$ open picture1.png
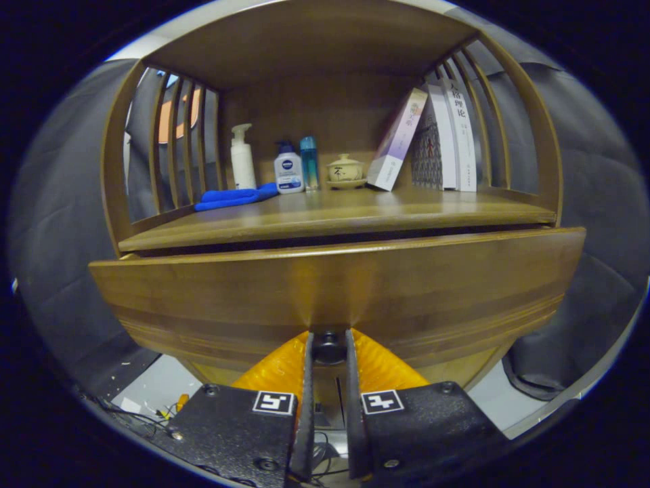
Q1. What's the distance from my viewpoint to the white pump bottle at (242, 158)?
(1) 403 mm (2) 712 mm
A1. 1

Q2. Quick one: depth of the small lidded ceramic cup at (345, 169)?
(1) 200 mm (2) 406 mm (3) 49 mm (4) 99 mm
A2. 2

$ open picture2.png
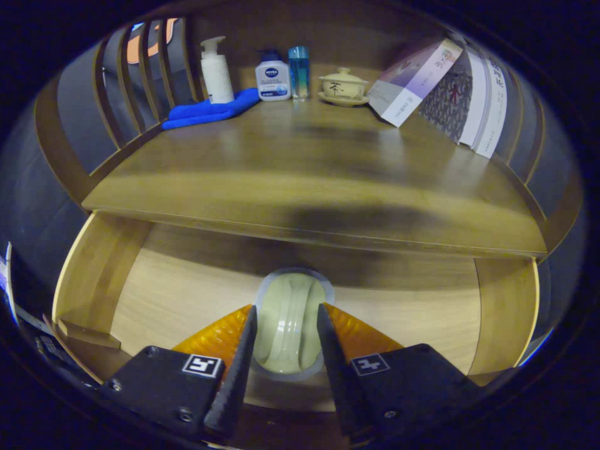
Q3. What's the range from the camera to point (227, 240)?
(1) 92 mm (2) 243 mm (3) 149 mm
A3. 2

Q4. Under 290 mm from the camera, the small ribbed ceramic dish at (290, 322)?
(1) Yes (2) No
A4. 1

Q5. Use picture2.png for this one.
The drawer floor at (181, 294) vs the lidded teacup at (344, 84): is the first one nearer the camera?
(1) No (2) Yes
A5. 2

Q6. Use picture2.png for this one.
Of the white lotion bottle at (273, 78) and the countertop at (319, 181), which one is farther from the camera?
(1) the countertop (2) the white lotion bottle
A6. 2

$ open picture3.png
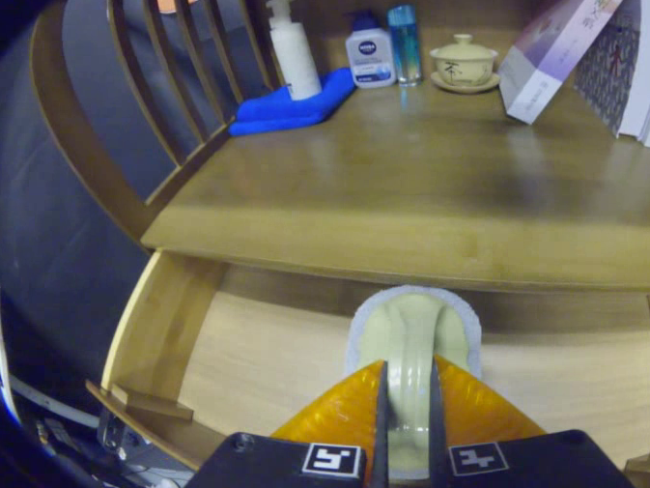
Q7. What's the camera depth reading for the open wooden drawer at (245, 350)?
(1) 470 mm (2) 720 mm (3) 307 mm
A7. 3

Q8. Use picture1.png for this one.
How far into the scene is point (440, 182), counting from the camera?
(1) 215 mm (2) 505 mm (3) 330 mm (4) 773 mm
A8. 3

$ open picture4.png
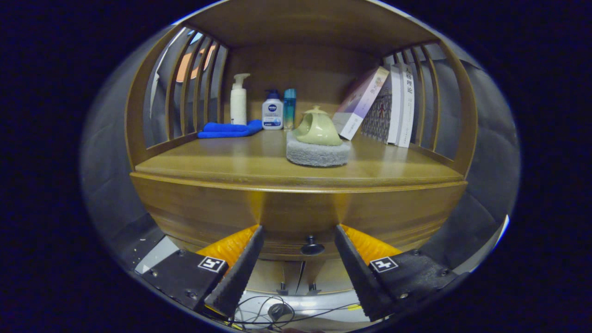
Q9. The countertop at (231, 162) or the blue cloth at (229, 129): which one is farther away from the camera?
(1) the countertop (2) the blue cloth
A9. 2

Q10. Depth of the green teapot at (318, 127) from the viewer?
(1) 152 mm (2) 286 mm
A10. 1

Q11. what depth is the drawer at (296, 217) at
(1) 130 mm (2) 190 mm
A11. 1

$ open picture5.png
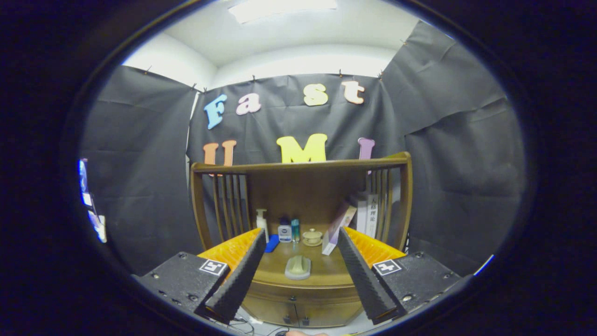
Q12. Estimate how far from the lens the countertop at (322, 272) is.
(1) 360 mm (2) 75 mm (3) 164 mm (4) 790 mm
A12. 1

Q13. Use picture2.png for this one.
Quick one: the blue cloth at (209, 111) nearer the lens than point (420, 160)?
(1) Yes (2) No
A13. 2

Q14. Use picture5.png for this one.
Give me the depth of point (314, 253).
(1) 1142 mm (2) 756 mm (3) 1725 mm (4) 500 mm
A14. 4

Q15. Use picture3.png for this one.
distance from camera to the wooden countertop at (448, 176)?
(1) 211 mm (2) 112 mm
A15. 1

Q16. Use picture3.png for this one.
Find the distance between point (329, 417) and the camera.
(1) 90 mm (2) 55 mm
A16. 1

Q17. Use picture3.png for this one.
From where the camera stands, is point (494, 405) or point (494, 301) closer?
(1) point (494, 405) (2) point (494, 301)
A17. 1

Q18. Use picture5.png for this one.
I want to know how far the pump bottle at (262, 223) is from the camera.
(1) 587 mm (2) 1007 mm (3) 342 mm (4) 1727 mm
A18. 1

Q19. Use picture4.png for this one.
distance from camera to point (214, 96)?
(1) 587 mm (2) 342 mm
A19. 2

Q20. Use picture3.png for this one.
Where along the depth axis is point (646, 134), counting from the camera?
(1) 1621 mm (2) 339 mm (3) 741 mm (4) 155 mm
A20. 4

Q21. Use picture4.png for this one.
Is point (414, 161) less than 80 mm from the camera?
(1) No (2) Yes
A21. 1

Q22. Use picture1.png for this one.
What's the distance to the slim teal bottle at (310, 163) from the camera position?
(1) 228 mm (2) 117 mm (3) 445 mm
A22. 3

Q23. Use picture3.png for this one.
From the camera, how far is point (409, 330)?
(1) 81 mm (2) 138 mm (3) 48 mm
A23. 2

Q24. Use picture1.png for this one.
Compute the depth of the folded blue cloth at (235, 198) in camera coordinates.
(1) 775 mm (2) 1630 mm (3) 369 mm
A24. 3

